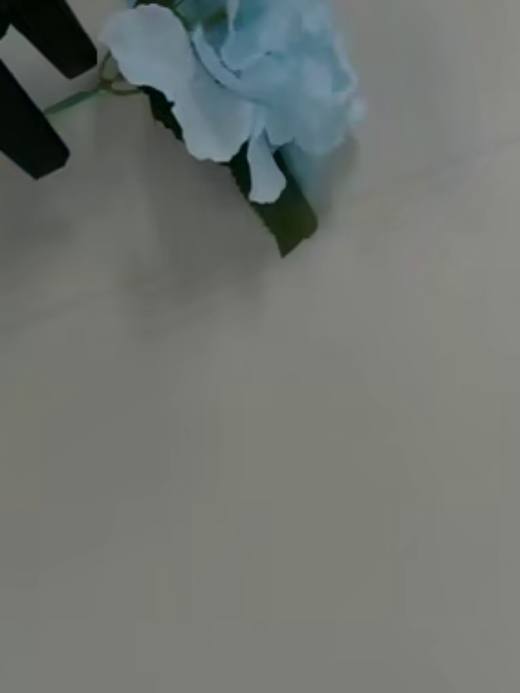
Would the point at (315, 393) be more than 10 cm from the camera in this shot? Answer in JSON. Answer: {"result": true}
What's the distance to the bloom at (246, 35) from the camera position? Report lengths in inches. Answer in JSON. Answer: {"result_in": 11.0}
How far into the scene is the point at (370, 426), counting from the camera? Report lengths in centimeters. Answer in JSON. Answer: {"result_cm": 30.8}
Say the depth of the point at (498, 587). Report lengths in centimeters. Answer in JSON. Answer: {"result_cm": 27.8}
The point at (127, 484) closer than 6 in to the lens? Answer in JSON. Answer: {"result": false}
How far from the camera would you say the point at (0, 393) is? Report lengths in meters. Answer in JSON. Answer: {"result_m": 0.354}
